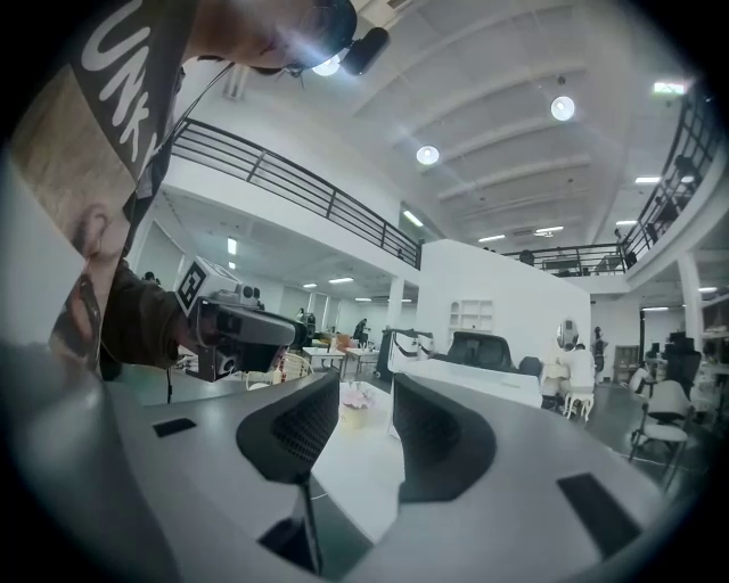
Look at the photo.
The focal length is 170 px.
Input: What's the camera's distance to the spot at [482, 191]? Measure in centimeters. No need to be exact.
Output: about 424 centimeters
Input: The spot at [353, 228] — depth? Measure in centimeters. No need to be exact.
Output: about 333 centimeters
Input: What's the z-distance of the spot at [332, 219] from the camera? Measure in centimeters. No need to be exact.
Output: about 300 centimeters
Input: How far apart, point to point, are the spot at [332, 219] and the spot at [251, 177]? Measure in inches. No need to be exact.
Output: about 60 inches
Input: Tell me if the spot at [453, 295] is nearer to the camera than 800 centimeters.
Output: yes
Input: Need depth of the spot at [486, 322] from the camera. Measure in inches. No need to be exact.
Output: about 115 inches
